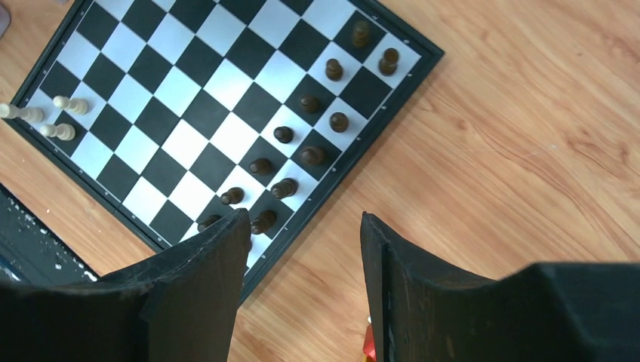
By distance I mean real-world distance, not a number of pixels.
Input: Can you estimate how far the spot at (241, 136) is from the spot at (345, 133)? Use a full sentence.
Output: The Euclidean distance from the spot at (345, 133) to the spot at (241, 136) measures 9.7cm.
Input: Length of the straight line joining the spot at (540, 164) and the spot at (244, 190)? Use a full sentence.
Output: Measured in 3D, the distance from the spot at (540, 164) to the spot at (244, 190) is 27.5cm.
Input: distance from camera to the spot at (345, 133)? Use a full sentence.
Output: The spot at (345, 133) has a depth from the camera of 29.3cm.
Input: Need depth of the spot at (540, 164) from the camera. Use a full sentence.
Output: The spot at (540, 164) lies at roughly 29.4cm from the camera.
